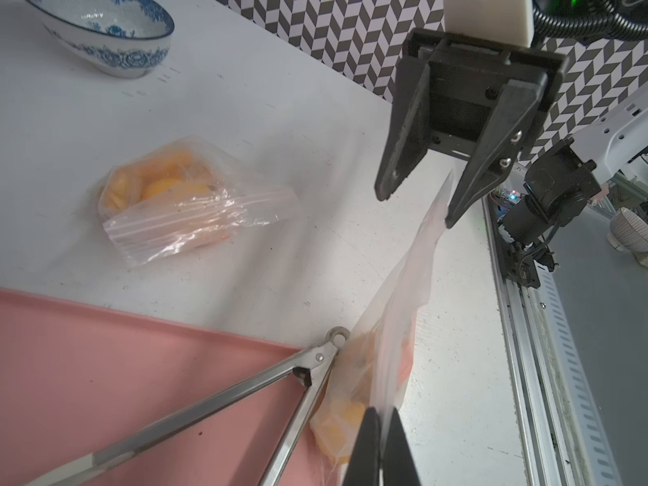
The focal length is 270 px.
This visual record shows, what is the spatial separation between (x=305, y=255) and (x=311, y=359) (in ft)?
0.339

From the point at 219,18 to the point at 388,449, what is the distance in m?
0.618

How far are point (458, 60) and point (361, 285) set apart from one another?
0.197 meters

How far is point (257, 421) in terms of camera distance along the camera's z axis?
0.194 m

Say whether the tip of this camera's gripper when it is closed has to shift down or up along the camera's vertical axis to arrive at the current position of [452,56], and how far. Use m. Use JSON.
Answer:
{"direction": "up", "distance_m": 0.158}

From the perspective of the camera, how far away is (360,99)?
1.682 ft

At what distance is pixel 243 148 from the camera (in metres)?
0.344

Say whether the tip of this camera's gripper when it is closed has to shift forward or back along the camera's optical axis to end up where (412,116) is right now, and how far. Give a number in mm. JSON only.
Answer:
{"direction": "forward", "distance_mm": 68}

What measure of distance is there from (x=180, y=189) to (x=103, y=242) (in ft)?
0.251

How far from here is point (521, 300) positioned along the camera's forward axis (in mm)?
356

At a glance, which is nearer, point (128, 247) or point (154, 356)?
point (154, 356)

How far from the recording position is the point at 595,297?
0.409 metres

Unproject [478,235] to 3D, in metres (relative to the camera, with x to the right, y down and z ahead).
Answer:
(0.247, -0.010, 0.403)

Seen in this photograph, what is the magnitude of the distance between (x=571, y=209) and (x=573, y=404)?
23.1 centimetres

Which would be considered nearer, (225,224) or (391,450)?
(391,450)

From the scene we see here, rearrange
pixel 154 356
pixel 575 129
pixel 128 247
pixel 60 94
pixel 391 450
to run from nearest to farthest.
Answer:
pixel 391 450
pixel 154 356
pixel 128 247
pixel 60 94
pixel 575 129

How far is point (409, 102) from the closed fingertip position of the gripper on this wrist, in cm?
15.1

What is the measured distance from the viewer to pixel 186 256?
25.0 cm

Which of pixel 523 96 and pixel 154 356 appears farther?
pixel 154 356

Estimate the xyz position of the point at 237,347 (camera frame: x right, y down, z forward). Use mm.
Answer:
(-65, 76, 219)

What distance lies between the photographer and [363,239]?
1.052 ft

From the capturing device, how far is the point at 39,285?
0.210 meters

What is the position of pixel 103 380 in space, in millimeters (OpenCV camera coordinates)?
(-136, 81, 189)

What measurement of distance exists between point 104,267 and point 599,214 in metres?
0.962

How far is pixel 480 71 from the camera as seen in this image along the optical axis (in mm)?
148

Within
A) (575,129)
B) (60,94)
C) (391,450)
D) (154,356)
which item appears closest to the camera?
(391,450)

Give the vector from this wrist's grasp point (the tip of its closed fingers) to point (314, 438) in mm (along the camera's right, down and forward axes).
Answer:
(-20, 79, 103)
